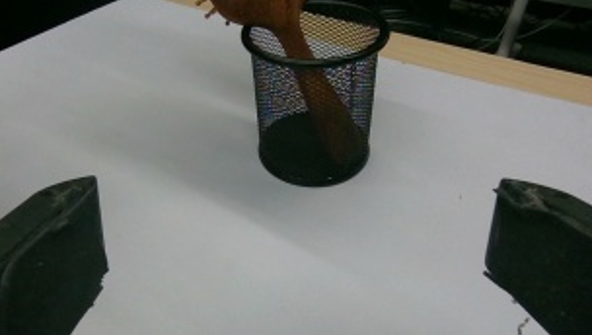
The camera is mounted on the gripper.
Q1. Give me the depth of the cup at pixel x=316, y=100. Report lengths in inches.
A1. 9.8in

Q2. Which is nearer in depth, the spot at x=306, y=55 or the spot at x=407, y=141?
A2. the spot at x=306, y=55

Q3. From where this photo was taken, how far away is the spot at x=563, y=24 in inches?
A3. 71.8in

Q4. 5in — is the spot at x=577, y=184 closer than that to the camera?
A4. no

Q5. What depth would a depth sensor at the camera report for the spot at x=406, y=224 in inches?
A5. 10.7in

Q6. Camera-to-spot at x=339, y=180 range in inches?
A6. 11.7in

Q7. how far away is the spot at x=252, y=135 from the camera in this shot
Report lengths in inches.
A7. 13.4in

